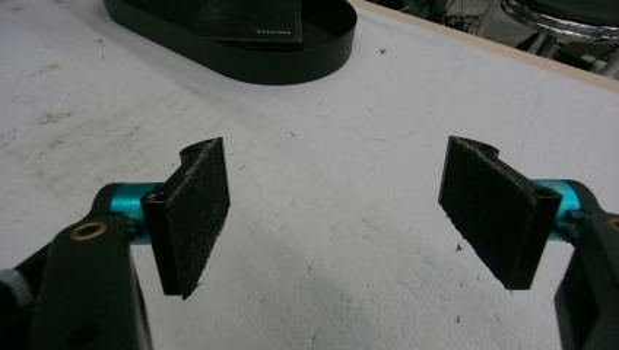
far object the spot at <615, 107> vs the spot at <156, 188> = the spot at <615, 107>
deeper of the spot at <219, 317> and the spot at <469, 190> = the spot at <219, 317>
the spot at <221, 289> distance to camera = 6 inches
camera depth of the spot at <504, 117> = 10 inches
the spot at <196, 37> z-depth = 10 inches
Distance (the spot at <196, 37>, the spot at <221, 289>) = 8 inches
